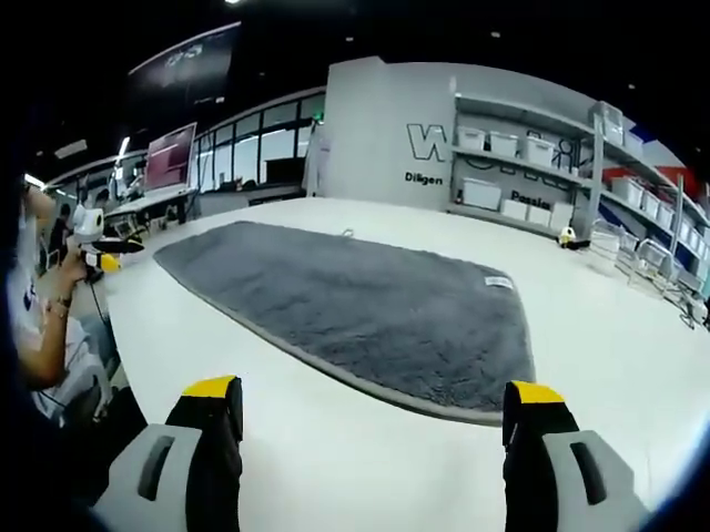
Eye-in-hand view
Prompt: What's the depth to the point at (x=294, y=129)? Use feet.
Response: 11.4 ft

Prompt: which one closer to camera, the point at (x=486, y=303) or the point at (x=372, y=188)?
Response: the point at (x=486, y=303)

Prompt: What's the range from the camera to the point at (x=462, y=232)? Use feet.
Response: 2.3 ft

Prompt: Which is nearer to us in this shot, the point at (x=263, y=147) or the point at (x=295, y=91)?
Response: the point at (x=295, y=91)

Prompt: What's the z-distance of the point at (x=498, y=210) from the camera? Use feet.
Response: 6.7 ft

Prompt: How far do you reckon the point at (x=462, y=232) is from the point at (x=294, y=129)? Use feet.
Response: 13.4 ft

